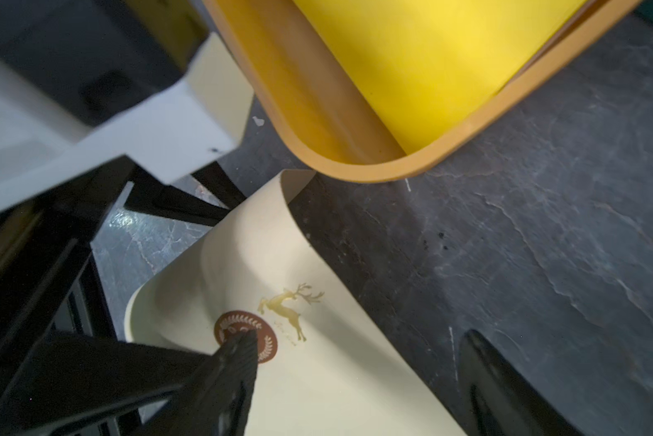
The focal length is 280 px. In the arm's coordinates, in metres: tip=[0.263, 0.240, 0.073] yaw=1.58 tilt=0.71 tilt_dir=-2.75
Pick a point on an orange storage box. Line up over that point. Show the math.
Orange storage box: at (329, 102)
Where the gripper would land: (394, 304)
Error right in the image ≈ -0.041 m
Error up in the image ≈ 0.118 m
Image right, in the arm's axes = (cos(yaw), sin(yaw)) = (cos(1.58), sin(1.58)) = (-0.009, 1.000)
Image up, in the arm's axes = (-sin(yaw), cos(yaw)) = (-1.000, -0.009)
Move = error right × image right + error up × image up = -0.041 × (-0.009, 1.000) + 0.118 × (-1.000, -0.009) = (-0.118, -0.042) m
New position = tip + move = (0.263, 0.240) + (-0.118, -0.042) = (0.145, 0.198) m
Distance to move = √((-0.118)² + (-0.042)²) = 0.125 m
Lined up before the move (within 0.02 m)? 0.125 ≥ 0.02, so no
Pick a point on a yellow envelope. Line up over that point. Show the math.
Yellow envelope: at (454, 7)
Where the gripper would land: (394, 304)
Error right in the image ≈ 0.038 m
Error up in the image ≈ 0.132 m
Image right, in the arm's axes = (cos(yaw), sin(yaw)) = (cos(1.58), sin(1.58)) = (-0.009, 1.000)
Image up, in the arm's axes = (-sin(yaw), cos(yaw)) = (-1.000, -0.009)
Move = error right × image right + error up × image up = 0.038 × (-0.009, 1.000) + 0.132 × (-1.000, -0.009) = (-0.132, 0.037) m
New position = tip + move = (0.263, 0.240) + (-0.132, 0.037) = (0.131, 0.277) m
Distance to move = √((-0.132)² + 0.037²) = 0.137 m
Lined up before the move (within 0.02 m)? 0.137 ≥ 0.02, so no
